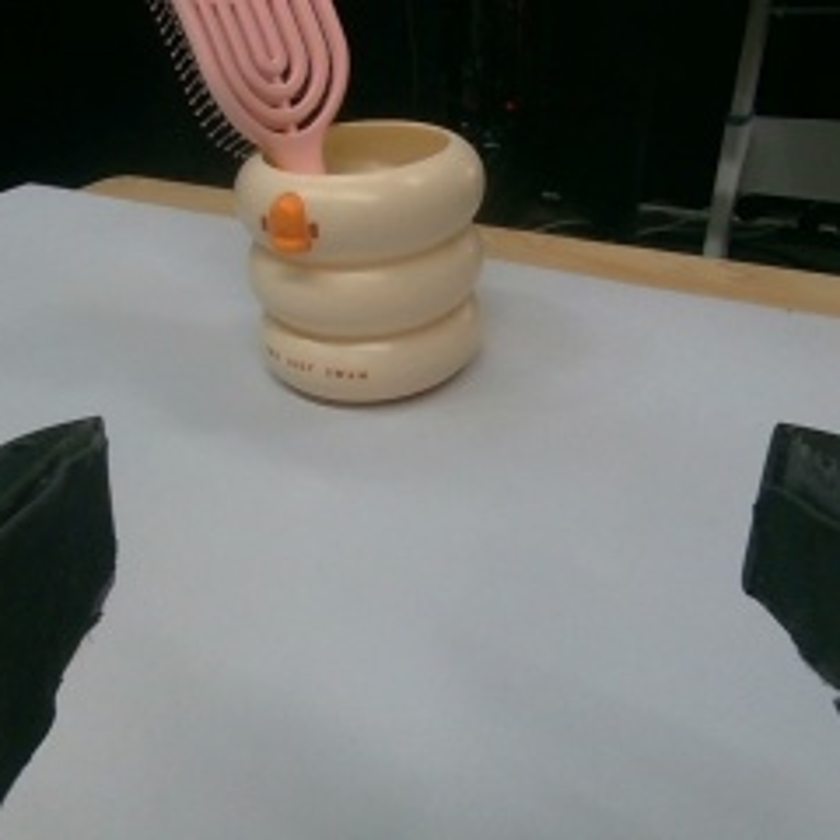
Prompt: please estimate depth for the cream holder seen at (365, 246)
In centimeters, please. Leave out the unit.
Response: 28.4

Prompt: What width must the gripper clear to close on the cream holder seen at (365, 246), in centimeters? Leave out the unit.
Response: 9.5

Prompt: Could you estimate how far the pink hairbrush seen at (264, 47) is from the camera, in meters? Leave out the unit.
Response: 0.292

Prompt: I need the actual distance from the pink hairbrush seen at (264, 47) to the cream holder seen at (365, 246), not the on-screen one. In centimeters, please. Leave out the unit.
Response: 8.8

